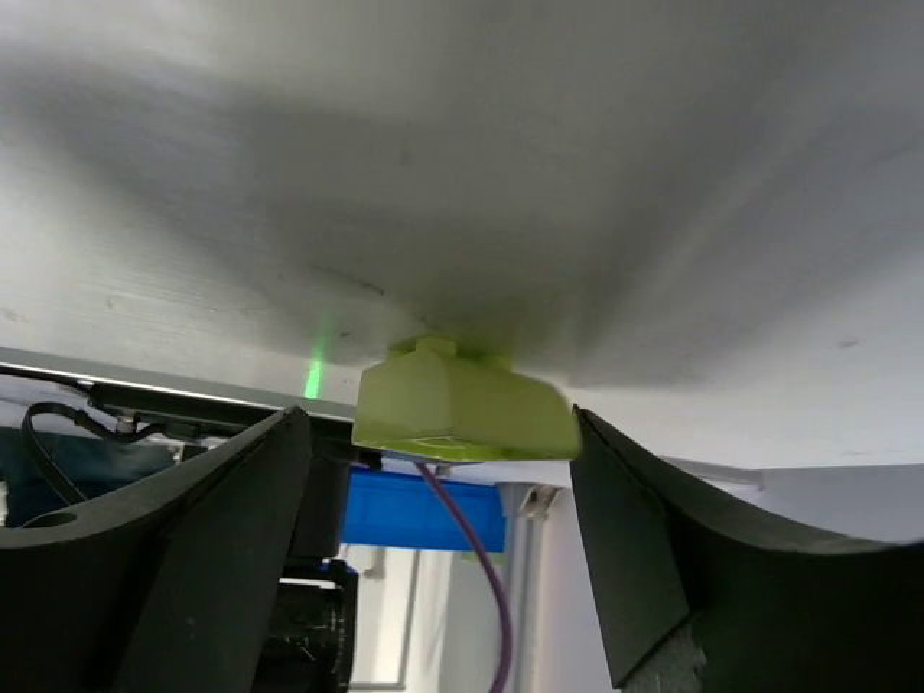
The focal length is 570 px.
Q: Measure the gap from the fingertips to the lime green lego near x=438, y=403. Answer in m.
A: My estimate: 0.041 metres.
